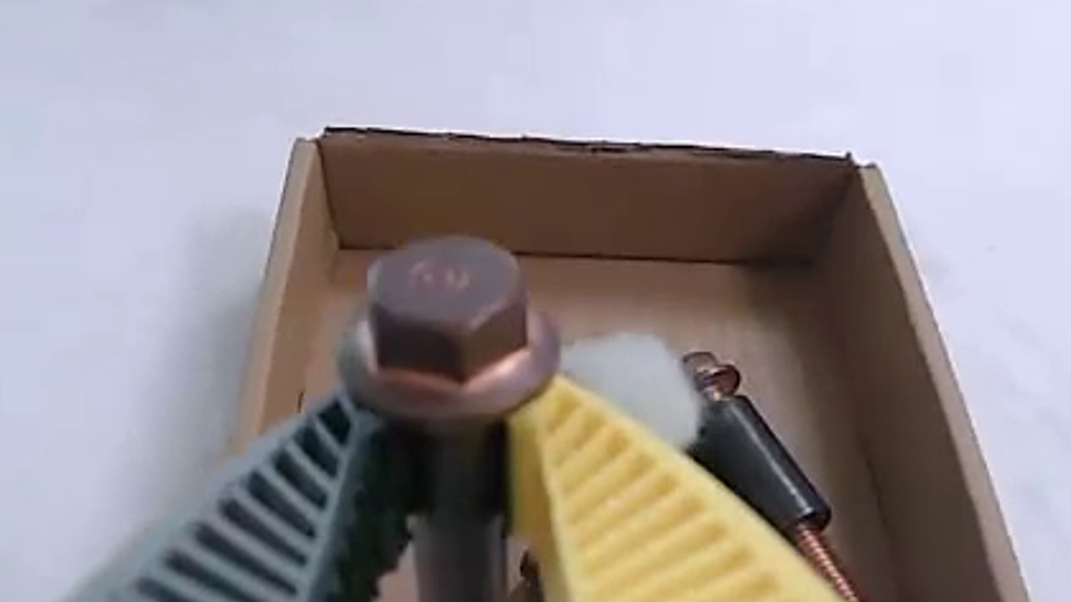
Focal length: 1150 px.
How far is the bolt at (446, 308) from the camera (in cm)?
11.6
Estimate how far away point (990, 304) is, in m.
0.35
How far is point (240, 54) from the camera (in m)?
0.44
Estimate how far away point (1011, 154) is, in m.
0.41
